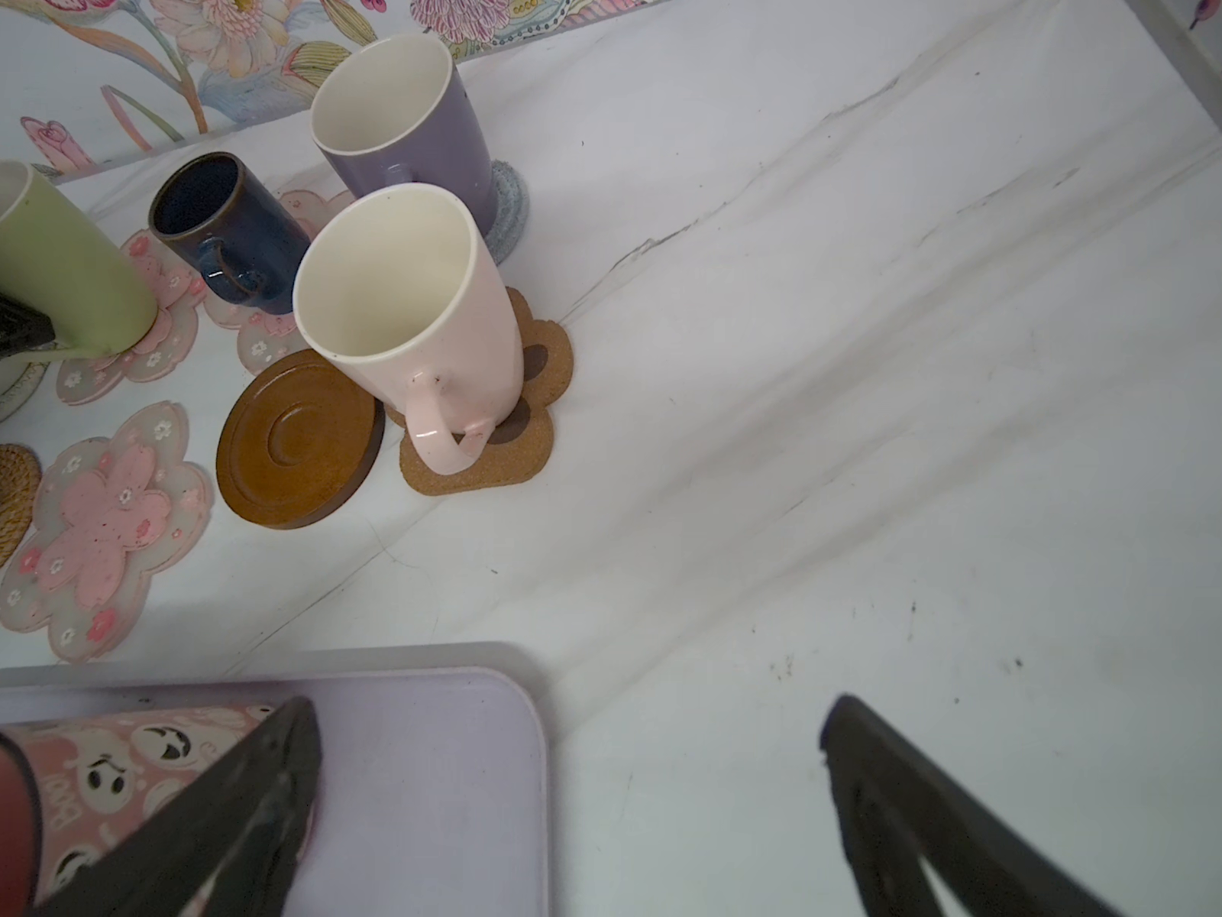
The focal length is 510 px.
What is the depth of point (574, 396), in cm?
28.9
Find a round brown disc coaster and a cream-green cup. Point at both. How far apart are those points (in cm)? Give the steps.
Round brown disc coaster: at (302, 428), depth ≈ 31.7 cm
Cream-green cup: at (1, 224), depth ≈ 29.9 cm
Difference across the image ≈ 20.1 cm
Depth difference = 31.7 - 29.9 = 1.8 cm
Straight-line distance = √(difference across the image² + depth difference²) = √(20.1² + 1.8²) = 20.2 cm
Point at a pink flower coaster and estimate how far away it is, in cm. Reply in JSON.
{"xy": [124, 501], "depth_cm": 33.8}
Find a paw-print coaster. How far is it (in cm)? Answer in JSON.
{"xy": [516, 453], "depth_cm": 27.8}
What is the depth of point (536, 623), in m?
0.25
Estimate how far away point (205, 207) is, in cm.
33.1
